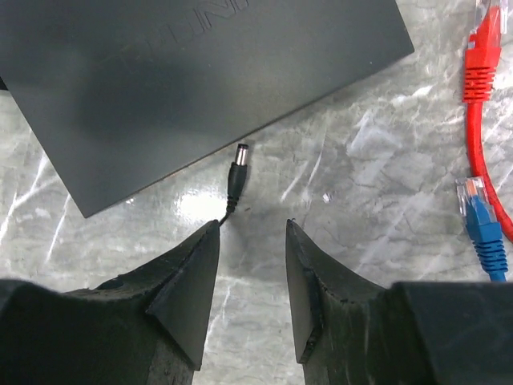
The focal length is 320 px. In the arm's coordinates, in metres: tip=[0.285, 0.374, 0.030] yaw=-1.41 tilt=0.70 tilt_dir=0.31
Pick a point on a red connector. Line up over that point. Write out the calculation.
Red connector: pixel (483, 52)
Going straight down, the gripper lands at: (256, 220)
Gap right in the picture ≈ 0.096 m
Gap up in the picture ≈ 0.078 m
Picture right, in the arm's axes = (cos(yaw), sin(yaw)) = (cos(-1.41), sin(-1.41)) = (0.160, -0.987)
Picture up, in the arm's axes = (-sin(yaw), cos(yaw)) = (0.987, 0.160)
Move = gap right × picture right + gap up × picture up = 0.096 × (0.160, -0.987) + 0.078 × (0.987, 0.160) = (0.092, -0.082) m
New position = tip + move = (0.285, 0.374) + (0.092, -0.082) = (0.377, 0.292) m
Length of the move = √(0.092² + (-0.082)²) = 0.123 m
Already lined up (within 0.02 m)? 0.123 ≥ 0.02, so no
